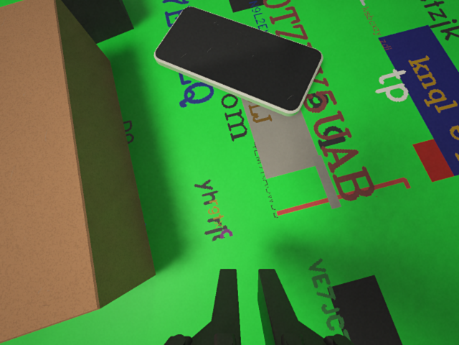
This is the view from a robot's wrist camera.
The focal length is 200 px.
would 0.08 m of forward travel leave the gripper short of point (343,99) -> Yes
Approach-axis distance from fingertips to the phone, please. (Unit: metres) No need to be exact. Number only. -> 0.12
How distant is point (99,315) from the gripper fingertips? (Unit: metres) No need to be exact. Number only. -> 0.14
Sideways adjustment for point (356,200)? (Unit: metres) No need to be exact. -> right 0.10
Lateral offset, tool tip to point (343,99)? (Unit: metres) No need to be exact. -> right 0.10
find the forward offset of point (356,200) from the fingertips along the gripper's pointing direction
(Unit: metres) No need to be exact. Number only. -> 0.07
